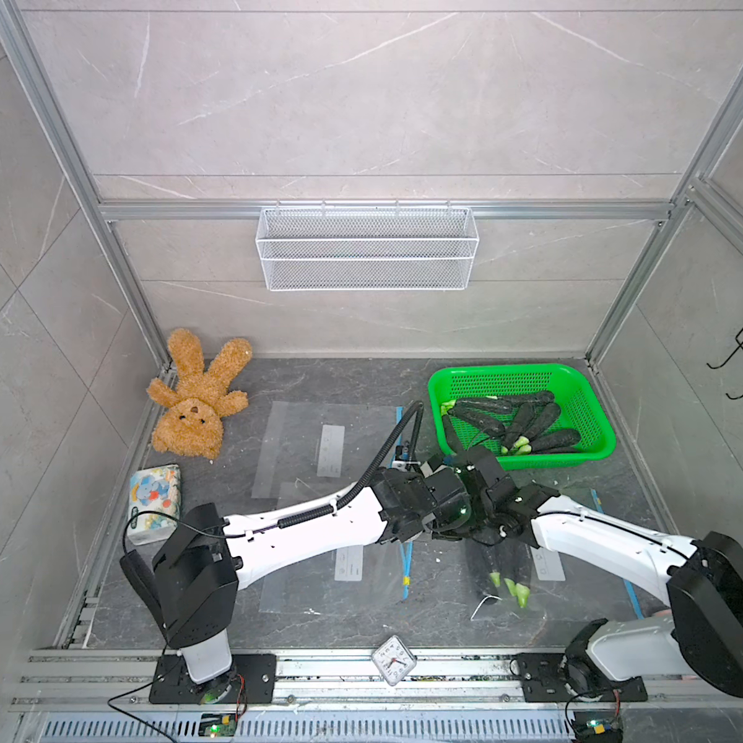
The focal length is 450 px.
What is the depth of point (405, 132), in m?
0.834
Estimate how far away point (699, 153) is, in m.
0.858
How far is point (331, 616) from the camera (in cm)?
82.0
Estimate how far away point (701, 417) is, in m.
0.906
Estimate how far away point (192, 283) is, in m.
1.087
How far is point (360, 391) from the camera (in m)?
1.163
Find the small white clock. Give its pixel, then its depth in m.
(394, 660), 0.754 m
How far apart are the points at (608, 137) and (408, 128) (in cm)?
37.9
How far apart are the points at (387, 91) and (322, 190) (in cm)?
21.4
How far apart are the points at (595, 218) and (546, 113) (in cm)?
26.9
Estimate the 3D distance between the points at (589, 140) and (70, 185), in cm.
99.2
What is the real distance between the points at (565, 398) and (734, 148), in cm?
56.6
